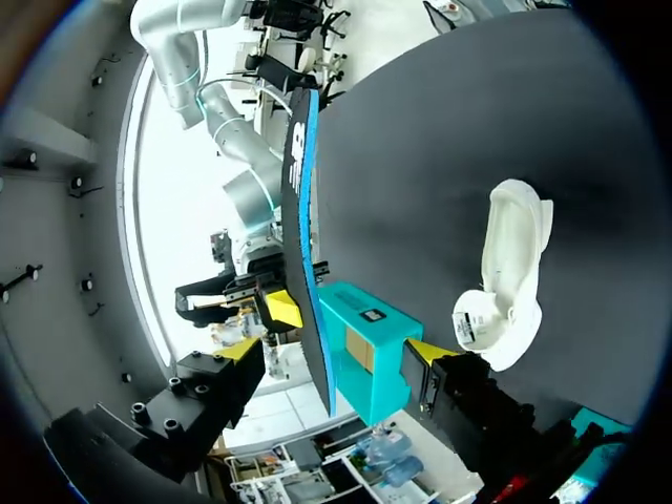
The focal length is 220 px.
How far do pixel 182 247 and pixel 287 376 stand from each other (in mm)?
2395

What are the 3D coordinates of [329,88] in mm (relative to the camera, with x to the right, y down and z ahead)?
(-52, -1827, 1898)

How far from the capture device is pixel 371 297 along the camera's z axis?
628 millimetres

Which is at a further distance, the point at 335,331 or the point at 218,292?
the point at 218,292

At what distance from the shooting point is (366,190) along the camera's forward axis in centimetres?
59.0

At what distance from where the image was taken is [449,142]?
332mm

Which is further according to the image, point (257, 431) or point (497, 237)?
point (257, 431)

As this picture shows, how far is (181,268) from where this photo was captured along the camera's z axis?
2.546 metres

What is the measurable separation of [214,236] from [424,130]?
2.542 meters

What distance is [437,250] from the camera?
41.0cm

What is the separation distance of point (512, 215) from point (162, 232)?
3.328 meters

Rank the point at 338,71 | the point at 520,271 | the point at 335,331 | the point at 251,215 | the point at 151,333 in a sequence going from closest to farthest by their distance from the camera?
the point at 520,271
the point at 251,215
the point at 335,331
the point at 338,71
the point at 151,333

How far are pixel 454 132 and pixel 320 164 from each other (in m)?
0.589

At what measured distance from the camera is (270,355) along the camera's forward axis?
305.7 centimetres

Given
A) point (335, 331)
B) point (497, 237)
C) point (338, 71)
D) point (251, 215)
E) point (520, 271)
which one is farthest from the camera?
point (338, 71)

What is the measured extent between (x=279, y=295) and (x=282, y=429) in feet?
10.122

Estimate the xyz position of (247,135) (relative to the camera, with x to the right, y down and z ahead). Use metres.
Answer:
(-0.175, -0.245, 0.375)

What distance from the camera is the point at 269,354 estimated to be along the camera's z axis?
3.054 meters

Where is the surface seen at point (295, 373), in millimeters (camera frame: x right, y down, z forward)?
(-570, 1720, 2944)

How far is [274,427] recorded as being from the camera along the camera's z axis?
224.4 cm

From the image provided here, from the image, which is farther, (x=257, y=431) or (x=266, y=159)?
(x=257, y=431)

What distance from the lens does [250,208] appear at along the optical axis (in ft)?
1.176

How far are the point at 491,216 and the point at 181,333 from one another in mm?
3773
